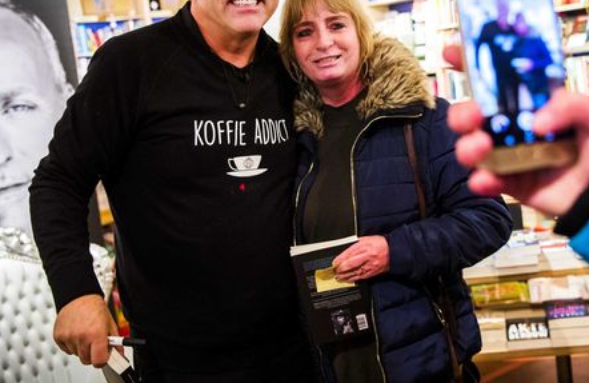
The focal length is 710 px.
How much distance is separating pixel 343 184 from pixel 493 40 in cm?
97

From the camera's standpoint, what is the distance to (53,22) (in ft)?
12.1

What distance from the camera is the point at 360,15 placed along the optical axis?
5.81 ft

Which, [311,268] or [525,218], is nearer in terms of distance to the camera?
[311,268]

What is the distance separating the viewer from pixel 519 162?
1.96ft

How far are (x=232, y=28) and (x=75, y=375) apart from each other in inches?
77.6

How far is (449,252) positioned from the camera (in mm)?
1562

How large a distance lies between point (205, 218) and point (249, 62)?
1.39ft

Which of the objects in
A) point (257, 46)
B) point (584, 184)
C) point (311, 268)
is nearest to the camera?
point (584, 184)

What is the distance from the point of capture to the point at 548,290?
2937 millimetres

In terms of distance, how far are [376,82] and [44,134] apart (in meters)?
2.47

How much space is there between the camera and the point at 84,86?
1713 millimetres

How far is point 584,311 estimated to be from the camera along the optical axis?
2.89 metres

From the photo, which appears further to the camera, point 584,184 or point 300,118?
point 300,118

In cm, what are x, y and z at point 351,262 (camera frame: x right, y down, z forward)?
(12, 15, 154)

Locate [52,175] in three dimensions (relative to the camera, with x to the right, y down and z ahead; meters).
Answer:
(-0.55, -0.04, 1.69)

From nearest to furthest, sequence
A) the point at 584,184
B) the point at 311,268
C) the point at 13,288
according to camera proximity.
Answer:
the point at 584,184, the point at 311,268, the point at 13,288

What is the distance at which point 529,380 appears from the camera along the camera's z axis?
143 inches

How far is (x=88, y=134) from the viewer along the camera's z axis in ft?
5.46

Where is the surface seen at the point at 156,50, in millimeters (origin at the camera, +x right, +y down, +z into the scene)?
(-332, -342, 1738)

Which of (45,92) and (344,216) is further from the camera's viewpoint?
(45,92)

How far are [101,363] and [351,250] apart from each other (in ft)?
1.83

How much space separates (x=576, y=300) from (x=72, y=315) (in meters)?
2.18
